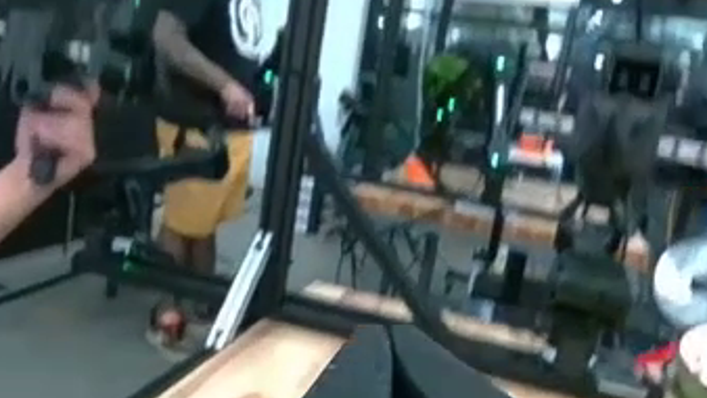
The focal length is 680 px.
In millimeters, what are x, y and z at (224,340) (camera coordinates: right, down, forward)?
(-143, 157, 741)

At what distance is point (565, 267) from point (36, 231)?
3.391 m

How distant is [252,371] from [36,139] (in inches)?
13.34

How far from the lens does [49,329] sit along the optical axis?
2672mm

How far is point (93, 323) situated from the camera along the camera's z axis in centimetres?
277.6

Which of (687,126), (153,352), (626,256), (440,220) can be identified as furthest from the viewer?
(153,352)

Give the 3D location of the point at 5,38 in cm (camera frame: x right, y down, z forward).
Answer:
(-35.6, -16.3, 69.5)

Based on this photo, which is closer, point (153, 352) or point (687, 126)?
point (687, 126)

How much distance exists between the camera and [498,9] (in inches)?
168.21

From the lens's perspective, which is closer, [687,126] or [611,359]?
[687,126]

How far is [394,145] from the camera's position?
9.426ft

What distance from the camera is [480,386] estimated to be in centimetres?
8.0

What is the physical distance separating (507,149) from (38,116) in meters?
1.638

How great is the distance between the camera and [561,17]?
421.3cm

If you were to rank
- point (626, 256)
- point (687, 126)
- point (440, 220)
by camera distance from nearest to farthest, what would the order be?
point (687, 126) → point (626, 256) → point (440, 220)

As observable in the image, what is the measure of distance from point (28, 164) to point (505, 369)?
575mm

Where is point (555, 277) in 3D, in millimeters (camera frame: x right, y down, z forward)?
(223, 88, 753)

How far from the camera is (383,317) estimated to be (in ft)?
2.818

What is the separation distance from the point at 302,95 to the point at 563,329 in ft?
1.307

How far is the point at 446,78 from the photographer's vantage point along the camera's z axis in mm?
2871

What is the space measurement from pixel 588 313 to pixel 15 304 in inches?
108.05

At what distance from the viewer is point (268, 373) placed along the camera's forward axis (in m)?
0.692
